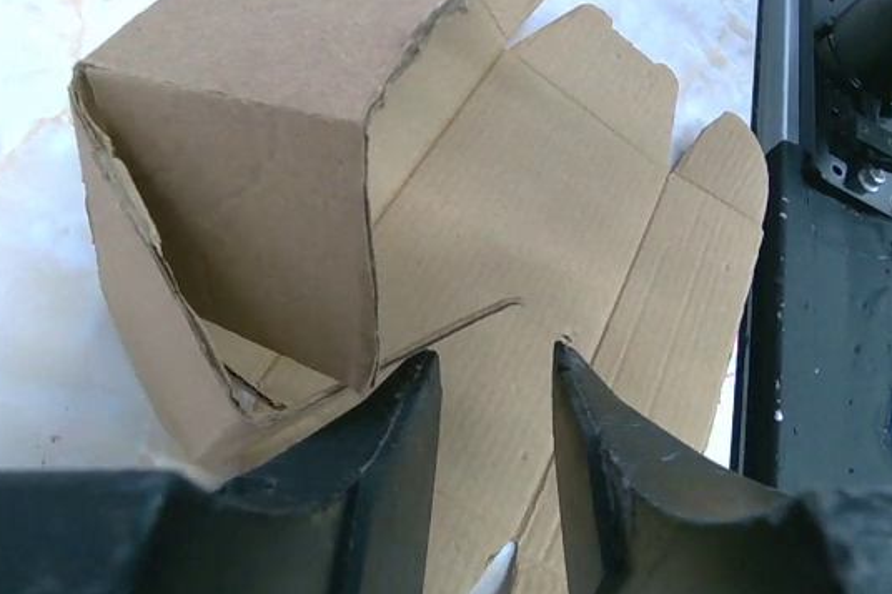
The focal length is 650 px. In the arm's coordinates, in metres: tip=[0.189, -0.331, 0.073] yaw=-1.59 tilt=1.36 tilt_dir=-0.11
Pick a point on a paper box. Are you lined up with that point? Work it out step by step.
Paper box: at (338, 182)
Spot straight below the gripper: (421, 425)
Gap right in the picture ≈ -0.046 m
Gap up in the picture ≈ -0.005 m, ignoring height (the point only appears above the landing spot because of the viewpoint)
Picture right, in the arm's axes = (cos(yaw), sin(yaw)) = (cos(-1.59), sin(-1.59)) = (-0.019, -1.000)
Picture up, in the arm's axes = (-sin(yaw), cos(yaw)) = (1.000, -0.019)
Move = gap right * picture right + gap up * picture up = -0.046 * (-0.019, -1.000) + (-0.005) * (1.000, -0.019) = (-0.004, 0.046) m
New position = tip + move = (0.189, -0.331) + (-0.004, 0.046) = (0.185, -0.285) m
Length of the move = sqrt((-0.004)^2 + 0.046^2) = 0.046 m
Lined up (within 0.02 m)? 0.046 >= 0.02, so no
